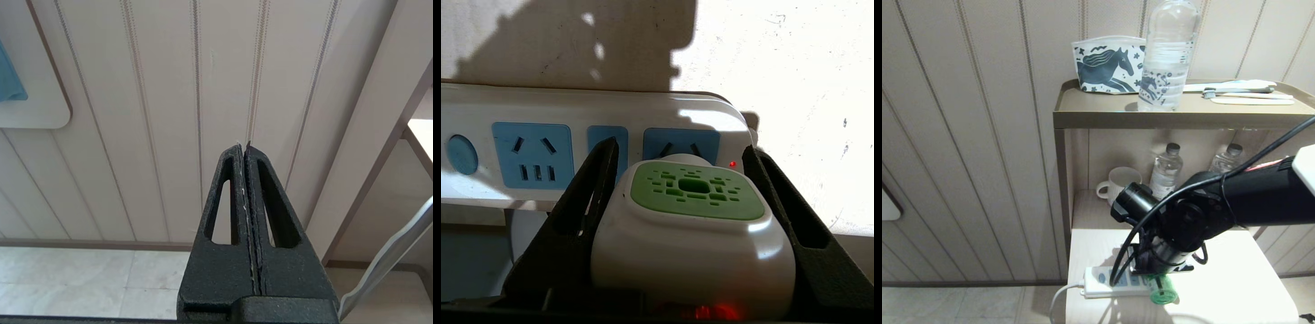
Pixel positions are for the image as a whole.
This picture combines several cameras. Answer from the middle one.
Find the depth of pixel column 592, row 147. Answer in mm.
132 millimetres
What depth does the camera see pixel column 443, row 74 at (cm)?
14.2 centimetres
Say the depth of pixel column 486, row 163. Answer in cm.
13.5 centimetres
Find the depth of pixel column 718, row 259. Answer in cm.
6.7 centimetres
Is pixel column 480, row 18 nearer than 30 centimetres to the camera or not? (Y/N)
Y
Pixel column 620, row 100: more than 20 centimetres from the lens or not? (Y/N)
N
